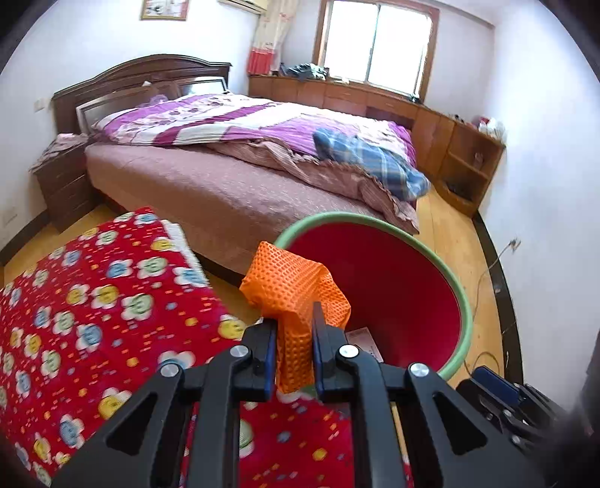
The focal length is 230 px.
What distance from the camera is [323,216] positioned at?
29.3cm

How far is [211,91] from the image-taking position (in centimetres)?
204.6

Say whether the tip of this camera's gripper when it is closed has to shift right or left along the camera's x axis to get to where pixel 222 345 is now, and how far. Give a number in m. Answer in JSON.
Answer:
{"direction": "left", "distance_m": 0.064}

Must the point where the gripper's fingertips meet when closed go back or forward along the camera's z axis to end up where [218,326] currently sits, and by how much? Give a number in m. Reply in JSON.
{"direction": "forward", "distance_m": 0.063}

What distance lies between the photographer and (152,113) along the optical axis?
1.226 m

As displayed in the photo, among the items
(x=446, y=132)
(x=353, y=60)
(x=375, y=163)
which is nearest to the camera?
(x=375, y=163)

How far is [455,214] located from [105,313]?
7.452 ft

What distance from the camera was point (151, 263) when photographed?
0.239 meters

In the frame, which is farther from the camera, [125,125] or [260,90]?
[260,90]

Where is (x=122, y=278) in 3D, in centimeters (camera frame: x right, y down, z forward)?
(-21.1, 3.6, 21.7)

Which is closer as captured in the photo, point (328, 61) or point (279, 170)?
point (279, 170)

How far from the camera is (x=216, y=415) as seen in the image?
0.046m

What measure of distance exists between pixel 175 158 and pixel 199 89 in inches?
73.01

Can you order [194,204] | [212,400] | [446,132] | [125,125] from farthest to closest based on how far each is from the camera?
[446,132], [125,125], [194,204], [212,400]

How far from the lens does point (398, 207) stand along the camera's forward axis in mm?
541

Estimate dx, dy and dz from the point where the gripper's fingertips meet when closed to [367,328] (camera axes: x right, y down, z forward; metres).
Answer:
(0.137, 0.122, 0.289)

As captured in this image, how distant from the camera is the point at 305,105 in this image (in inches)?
100.82

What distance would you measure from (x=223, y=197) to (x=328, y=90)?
100.70 inches

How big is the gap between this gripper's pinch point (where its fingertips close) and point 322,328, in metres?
0.043

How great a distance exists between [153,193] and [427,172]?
2.532 metres

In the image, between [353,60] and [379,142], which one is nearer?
[379,142]

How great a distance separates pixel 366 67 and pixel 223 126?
2.771 metres

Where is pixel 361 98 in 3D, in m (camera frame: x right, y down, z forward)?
(0.755, -1.772, 2.238)

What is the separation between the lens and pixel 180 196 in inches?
26.94

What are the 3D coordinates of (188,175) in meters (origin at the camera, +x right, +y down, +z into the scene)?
(-0.365, -0.241, 0.683)

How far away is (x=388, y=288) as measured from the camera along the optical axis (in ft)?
1.148

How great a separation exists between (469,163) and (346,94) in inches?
63.27
